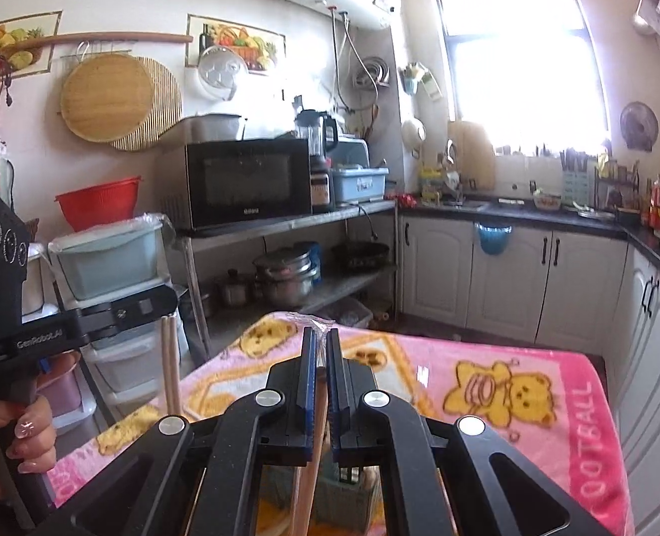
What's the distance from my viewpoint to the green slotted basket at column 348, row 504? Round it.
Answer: The distance from the camera to the green slotted basket at column 348, row 504 is 23 cm.
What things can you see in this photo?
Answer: There's a microwave, a blender, metal pots, a red bowl, plastic bins, round boards on the wall, white cabinets, a window, a pink bear-print cloth and black gripper jaws.
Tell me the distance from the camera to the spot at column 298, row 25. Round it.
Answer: In this image, the depth of the spot at column 298, row 25 is roughly 135 cm.
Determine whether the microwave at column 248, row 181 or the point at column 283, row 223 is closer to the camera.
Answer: Measured from the camera, the closer of the microwave at column 248, row 181 and the point at column 283, row 223 is the microwave.
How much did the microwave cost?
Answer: Can't tell from a photo.
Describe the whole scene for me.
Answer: This is a home kitchen with a bright window, white cabinets and a dark countertop along the back and right. On the left, a metal shelf holds appliances and pots, next to stacked plastic containers. In the foreground, black gripper jaws reach over a surface covered with a pink cloth printed with cartoon bears.
